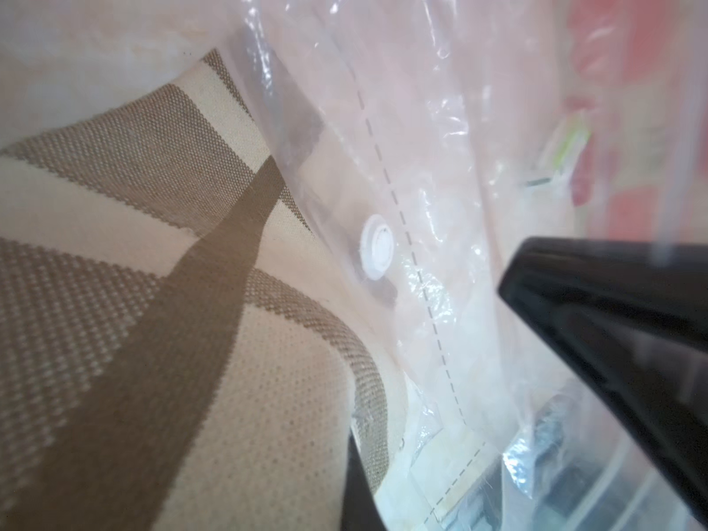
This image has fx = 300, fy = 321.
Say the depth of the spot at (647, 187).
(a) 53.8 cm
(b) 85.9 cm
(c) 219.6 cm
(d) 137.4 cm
a
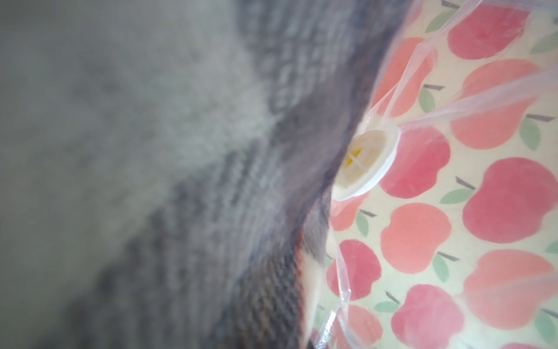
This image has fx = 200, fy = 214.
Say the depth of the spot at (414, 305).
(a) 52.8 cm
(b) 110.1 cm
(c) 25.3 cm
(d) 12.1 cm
a
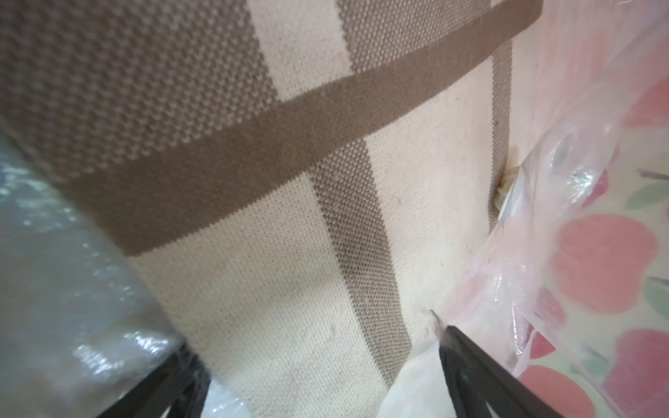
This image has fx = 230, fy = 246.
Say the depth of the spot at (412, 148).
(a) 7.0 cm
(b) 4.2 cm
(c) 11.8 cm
c
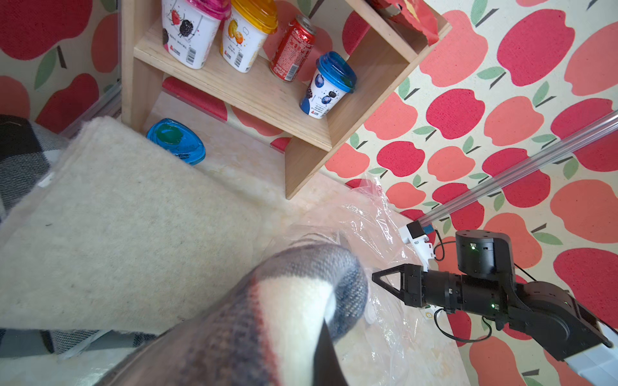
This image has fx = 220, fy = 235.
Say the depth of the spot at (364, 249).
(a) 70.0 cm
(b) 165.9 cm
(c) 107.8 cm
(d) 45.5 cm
a
